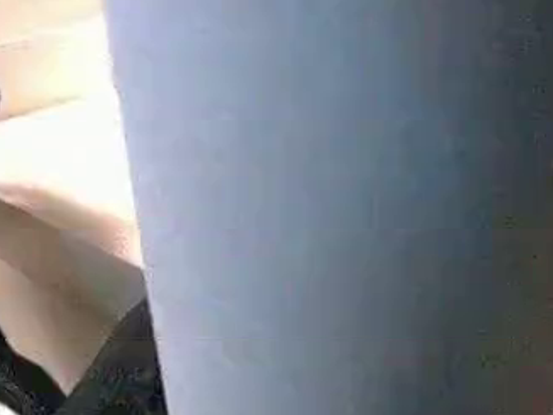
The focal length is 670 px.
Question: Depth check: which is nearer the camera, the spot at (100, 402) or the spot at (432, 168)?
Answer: the spot at (432, 168)

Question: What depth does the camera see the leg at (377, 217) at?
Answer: 4.7 cm

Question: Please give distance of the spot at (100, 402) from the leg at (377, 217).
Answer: 4.7 cm

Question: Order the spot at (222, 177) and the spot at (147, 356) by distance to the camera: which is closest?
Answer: the spot at (222, 177)

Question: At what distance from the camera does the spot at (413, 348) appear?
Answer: 5.2 cm

